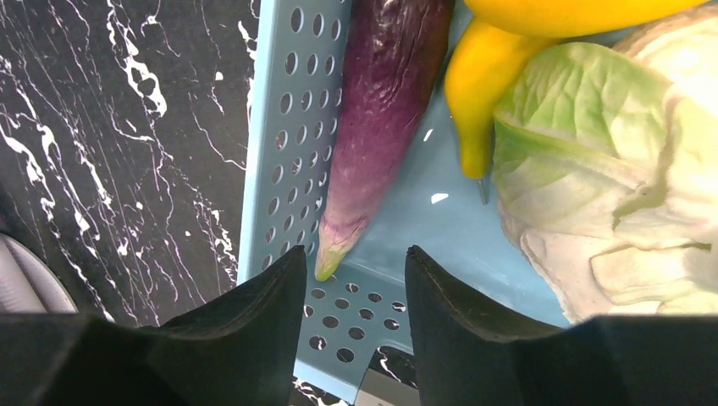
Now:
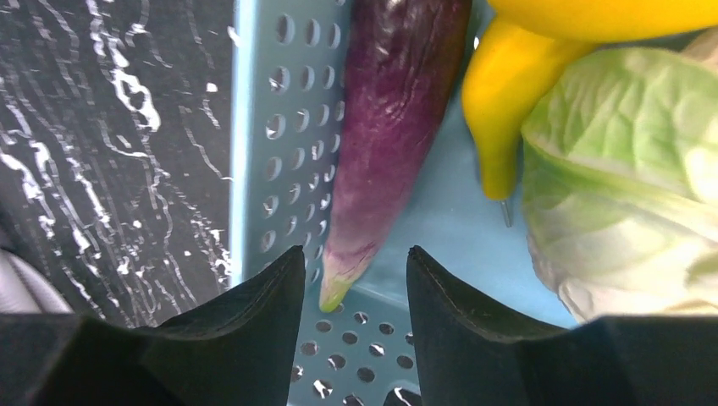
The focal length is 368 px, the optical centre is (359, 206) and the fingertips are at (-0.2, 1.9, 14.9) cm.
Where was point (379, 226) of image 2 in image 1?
[371, 199]
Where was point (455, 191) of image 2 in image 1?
[438, 172]
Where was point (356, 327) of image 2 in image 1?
[347, 295]
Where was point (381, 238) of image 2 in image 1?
[372, 210]
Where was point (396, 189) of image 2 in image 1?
[387, 165]
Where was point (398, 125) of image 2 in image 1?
[390, 108]
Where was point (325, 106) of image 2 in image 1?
[327, 91]
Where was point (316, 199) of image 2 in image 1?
[315, 174]
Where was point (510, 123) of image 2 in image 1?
[485, 110]
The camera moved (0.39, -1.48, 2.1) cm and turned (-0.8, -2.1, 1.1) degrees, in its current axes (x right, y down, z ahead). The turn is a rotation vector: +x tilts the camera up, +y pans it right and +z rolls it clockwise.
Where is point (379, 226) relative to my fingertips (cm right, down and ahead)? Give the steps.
In image 1: (371, 199)
Lens distortion: small
With the camera's turn undone = (371, 199) rotated by (0.8, 2.1, -1.1) degrees = (384, 193)
Parallax in y = 193 - 226 = -33 px
Pixels from centre = 193 - 206 = -13 px
Depth = (focal length * move down - pixels from centre * move ahead) / parallax = (368 * (-1.48) - (-13) * 2.1) / (-33) = (-544.64 - (-27.3)) / (-33) = -517.34 / (-33) = 15.7 cm
Right of the camera = (x - centre x) * depth / focal length = (379 - 359) * 15.7 / 368 = 0.9 cm
Down from the camera = (y - centre y) * depth / focal length = (226 - 206) * 15.7 / 368 = 0.9 cm
From the fingertips = (right, down, depth) - fingertips = (0.9, 0.9, 15.7) - (-0.2, 1.9, 14.9) = (1.1, -1.0, 0.8) cm
Is that point where the fingertips would close? maybe
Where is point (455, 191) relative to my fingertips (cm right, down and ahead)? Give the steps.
In image 1: (438, 172)
Lens distortion: small
With the camera's turn undone = (438, 172) rotated by (0.8, 2.1, -1.1) degrees = (452, 165)
Parallax in y = 165 - 191 = -26 px
Pixels from centre = 165 - 206 = -41 px
Depth = (focal length * move down - pixels from centre * move ahead) / parallax = (368 * (-1.48) - (-41) * 2.1) / (-26) = (-544.64 - (-86.1)) / (-26) = -458.54 / (-26) = 17.6 cm
Right of the camera = (x - centre x) * depth / focal length = (455 - 359) * 17.6 / 368 = 4.6 cm
Down from the camera = (y - centre y) * depth / focal length = (191 - 206) * 17.6 / 368 = -0.7 cm
From the fingertips = (right, down, depth) - fingertips = (4.6, -0.7, 17.6) - (-0.2, 1.9, 14.9) = (4.8, -2.6, 2.7) cm
Is that point where the fingertips would close? no
